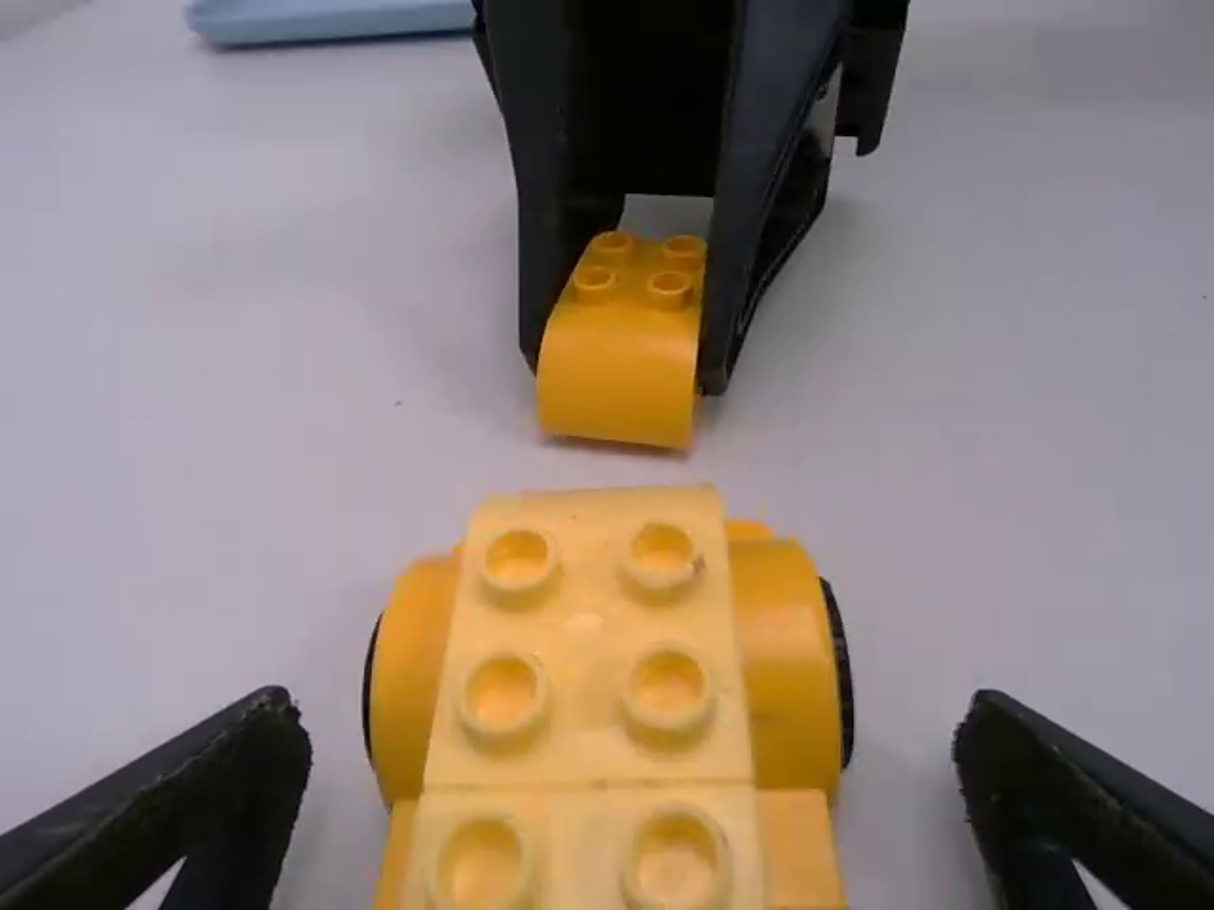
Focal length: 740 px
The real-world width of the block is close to 0.031 m.
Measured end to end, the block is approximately 0.048 m.
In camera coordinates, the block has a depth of 0.148 m.
